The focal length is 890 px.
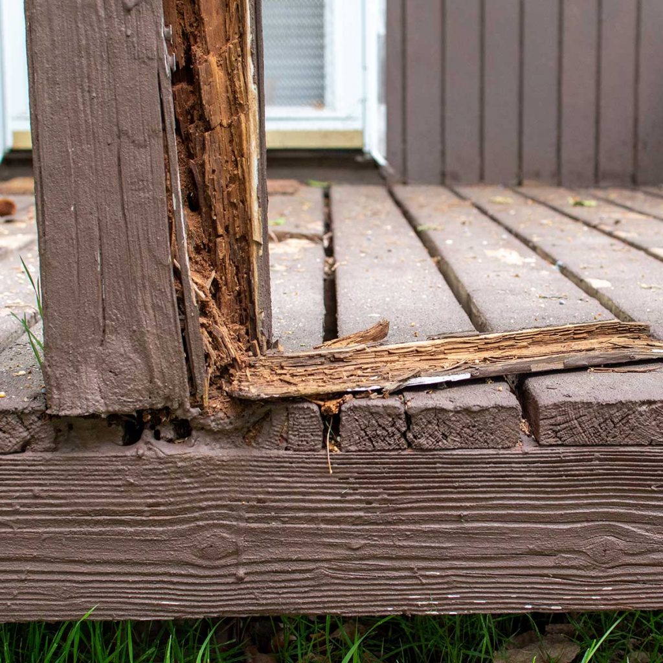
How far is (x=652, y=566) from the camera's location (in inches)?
58.2

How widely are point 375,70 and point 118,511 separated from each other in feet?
12.9

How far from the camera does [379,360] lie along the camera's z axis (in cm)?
151

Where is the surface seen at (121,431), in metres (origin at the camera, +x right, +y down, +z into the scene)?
(-0.34, 0.16, 1.45)

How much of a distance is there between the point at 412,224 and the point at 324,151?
168cm

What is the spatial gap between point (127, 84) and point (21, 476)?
0.65 metres

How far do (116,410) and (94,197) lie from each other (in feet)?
1.08

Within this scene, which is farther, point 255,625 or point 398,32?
point 398,32

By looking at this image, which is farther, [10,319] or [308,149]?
[308,149]

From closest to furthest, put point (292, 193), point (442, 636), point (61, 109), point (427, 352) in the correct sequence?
point (61, 109) < point (427, 352) < point (442, 636) < point (292, 193)

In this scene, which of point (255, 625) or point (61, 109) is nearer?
point (61, 109)

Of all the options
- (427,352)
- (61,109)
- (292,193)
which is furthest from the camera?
(292,193)

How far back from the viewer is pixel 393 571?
1482 mm

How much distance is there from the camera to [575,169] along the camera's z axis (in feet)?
16.4

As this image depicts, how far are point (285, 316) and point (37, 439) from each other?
66 cm

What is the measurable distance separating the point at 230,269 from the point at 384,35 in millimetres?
3659

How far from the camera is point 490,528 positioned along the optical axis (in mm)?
1470

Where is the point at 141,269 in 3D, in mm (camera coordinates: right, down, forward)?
(-283, -92, 1325)

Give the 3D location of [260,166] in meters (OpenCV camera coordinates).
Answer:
(-0.12, -0.28, 1.51)

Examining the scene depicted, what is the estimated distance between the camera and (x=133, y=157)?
1.29 meters

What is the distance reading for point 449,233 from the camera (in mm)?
3160

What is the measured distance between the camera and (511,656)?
6.04ft

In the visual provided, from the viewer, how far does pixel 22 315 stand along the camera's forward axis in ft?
6.40
